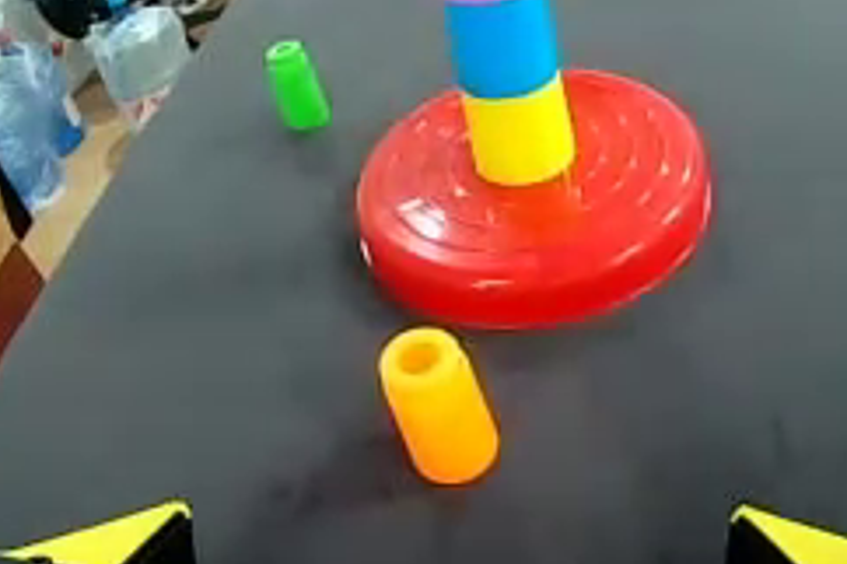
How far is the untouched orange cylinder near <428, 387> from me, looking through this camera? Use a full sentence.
From where the picture was taken, the untouched orange cylinder near <428, 387> is about 22.7cm away.

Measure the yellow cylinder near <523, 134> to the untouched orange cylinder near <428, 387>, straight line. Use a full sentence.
The distance separating the yellow cylinder near <523, 134> and the untouched orange cylinder near <428, 387> is roughly 13.8cm.

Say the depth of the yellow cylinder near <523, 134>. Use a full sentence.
The yellow cylinder near <523, 134> is at a depth of 32.3cm.

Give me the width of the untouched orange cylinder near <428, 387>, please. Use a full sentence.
The span of the untouched orange cylinder near <428, 387> from edge to edge is 3.0cm.

